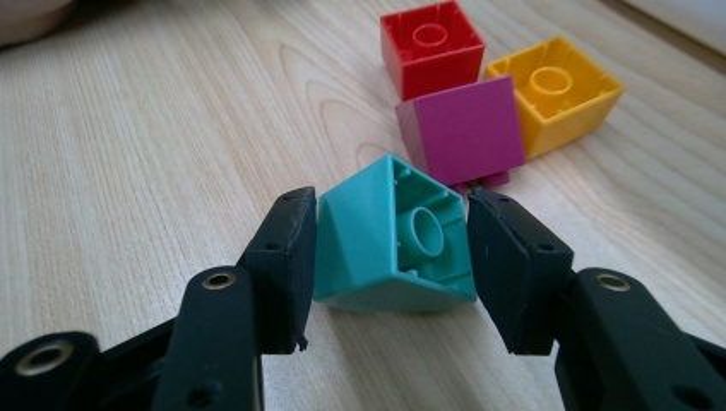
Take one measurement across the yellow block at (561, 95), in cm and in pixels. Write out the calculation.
Actual size: about 3.5 cm
Edge pixels: (536, 45), (581, 134)
Apparent size = sqrt((581 - 536)^2 + (134 - 45)^2) = 100 px
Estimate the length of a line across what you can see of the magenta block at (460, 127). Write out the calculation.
Actual size: about 2.8 cm
Edge pixels: (452, 90), (473, 180)
Apparent size = sqrt((473 - 452)^2 + (180 - 90)^2) = 92 px
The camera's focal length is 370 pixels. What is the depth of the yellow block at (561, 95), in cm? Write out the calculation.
Depth = focal length * actual size / apparent size = 370 * 3.5 / 100 = 12.9 cm
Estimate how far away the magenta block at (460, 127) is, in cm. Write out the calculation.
Depth = focal length * actual size / apparent size = 370 * 2.8 / 92 = 11.3 cm
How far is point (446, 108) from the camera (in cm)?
11.2
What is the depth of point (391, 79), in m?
0.162
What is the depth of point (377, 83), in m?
0.162
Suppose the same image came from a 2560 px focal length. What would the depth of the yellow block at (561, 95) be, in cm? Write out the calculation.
Depth = focal length * actual size / apparent size = 2560 * 3.5 / 100 = 89.6 cm
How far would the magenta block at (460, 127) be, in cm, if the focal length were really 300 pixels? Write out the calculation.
Depth = focal length * actual size / apparent size = 300 * 2.8 / 92 = 9.1 cm
